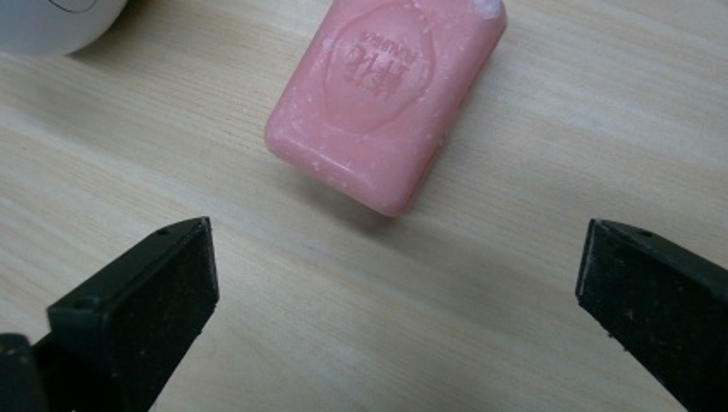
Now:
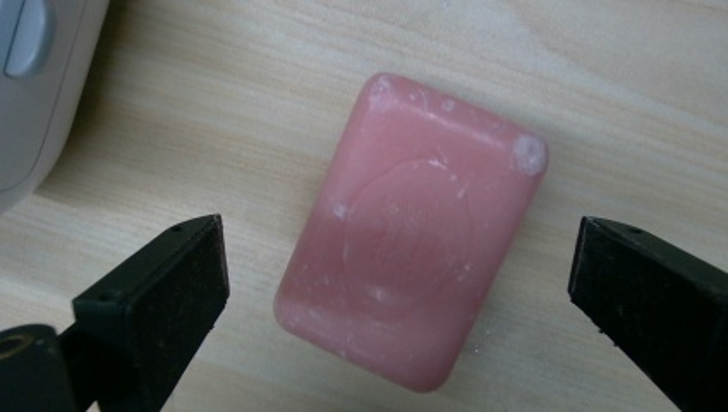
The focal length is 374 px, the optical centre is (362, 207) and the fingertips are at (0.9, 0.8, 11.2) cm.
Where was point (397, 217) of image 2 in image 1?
[372, 47]
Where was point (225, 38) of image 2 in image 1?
out of view
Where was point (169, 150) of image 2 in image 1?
[201, 33]
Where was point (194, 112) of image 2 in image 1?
[226, 5]
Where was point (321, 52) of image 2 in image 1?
out of view
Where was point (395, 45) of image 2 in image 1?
out of view
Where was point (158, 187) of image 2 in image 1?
[187, 63]
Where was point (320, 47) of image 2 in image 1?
out of view
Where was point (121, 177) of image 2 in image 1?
[158, 54]
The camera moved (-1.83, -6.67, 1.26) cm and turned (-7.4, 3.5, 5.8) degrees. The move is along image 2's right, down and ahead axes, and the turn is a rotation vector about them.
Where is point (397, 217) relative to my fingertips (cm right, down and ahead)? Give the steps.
Same point in image 1: (372, 47)
Lens distortion: small
Without the rotation = (372, 47) rotated by (7.4, -3.5, -5.8) degrees = (329, -13)
Parallax in y = -13 - 217 = -230 px
Pixels from centre = -13 - 207 = -220 px
Depth = (focal length * move down - pixels from centre * move ahead) / parallax = (374 * (-6.67) - (-220) * 1.26) / (-230) = (-2494.58 - (-277.2)) / (-230) = -2217.38 / (-230) = 9.6 cm
Right of the camera = (x - centre x) * depth / focal length = (397 - 362) * 9.6 / 374 = 0.9 cm
Down from the camera = (y - centre y) * depth / focal length = (217 - 207) * 9.6 / 374 = 0.3 cm
From the fingertips = (right, down, depth) - fingertips = (0.9, 0.3, 9.6) - (0.9, 0.8, 11.2) = (0.0, -0.5, -1.6) cm
Would closing now pinch that exact spot? maybe
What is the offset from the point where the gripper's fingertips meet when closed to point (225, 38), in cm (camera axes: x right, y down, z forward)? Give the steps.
Same point in image 1: out of view, so can't triangulate
Estimated depth ~ 12.8 cm
Right of the camera = (x - centre x) * depth / focal length = (225 - 362) * 12.8 / 374 = -4.7 cm
Down from the camera = (y - centre y) * depth / focal length = (38 - 207) * 12.8 / 374 = -5.8 cm
From the fingertips = (right, down, depth) - fingertips = (-4.7, -5.8, 12.8) - (0.9, 0.8, 11.2) = (-5.6, -6.6, 1.6) cm
Would closing now pinch that exact spot? no
